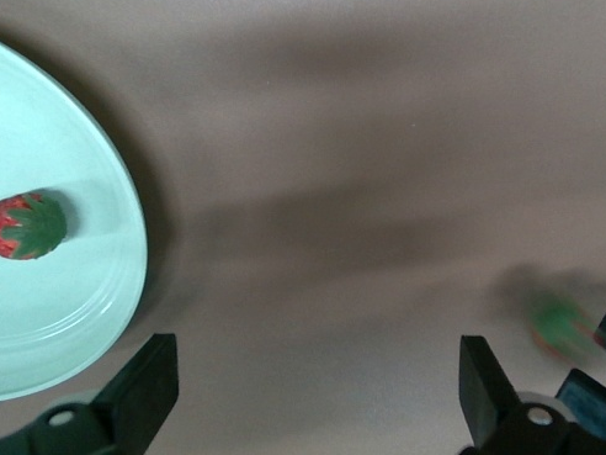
[request] If the camera swivels sideways, in which direction, right or left, is the strawberry @ (x=24, y=226) lost before it is ever centred?
1: right 2: left
[reply] 1
[request] To find the strawberry @ (x=24, y=226) in a copy of this photo rotated 180 degrees, should you look on the left or right?
1: left 2: right
[reply] 2
